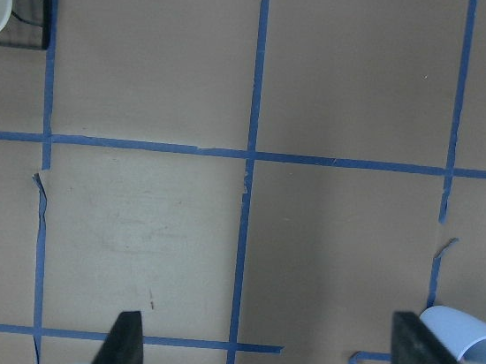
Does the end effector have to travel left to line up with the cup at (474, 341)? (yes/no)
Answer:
No.
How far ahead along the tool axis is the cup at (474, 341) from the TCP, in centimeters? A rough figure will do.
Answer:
About 23 centimeters.
